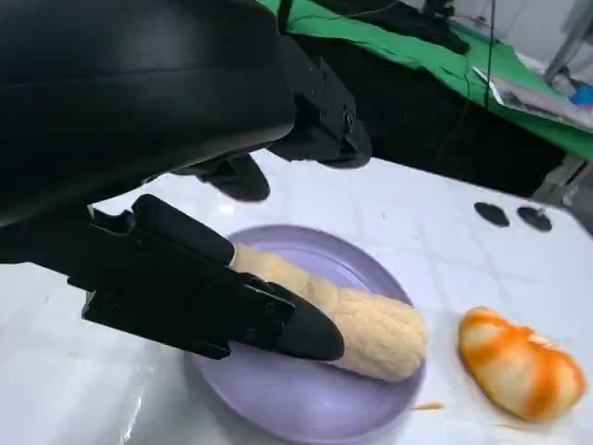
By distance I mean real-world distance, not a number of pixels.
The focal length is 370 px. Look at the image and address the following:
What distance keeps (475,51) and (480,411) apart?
3.438ft

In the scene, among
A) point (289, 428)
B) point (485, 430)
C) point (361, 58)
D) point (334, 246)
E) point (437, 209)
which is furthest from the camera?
point (361, 58)

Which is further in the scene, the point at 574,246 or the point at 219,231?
the point at 574,246

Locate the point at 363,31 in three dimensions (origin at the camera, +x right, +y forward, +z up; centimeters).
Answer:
(13.6, 79.0, 42.2)

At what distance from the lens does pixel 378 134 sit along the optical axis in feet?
2.608

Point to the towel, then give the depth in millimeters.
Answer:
(366, 320), 256 millimeters

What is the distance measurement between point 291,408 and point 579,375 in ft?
0.765

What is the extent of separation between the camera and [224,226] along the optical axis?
14.76 inches

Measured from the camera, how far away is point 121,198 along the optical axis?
1.204ft

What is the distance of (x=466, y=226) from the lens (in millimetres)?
502

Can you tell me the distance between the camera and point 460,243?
46.7cm

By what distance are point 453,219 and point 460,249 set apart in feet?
0.219

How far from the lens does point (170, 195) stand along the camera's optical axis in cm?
38.9

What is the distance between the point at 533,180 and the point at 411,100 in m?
0.350

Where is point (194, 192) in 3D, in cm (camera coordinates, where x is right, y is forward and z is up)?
(-11.9, 40.5, 3.5)

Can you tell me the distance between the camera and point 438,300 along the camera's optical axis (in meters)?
0.373

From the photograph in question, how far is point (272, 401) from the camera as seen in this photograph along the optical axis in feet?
0.795

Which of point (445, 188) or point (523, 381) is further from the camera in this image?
point (445, 188)

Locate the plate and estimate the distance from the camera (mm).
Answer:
(296, 400), 251 mm
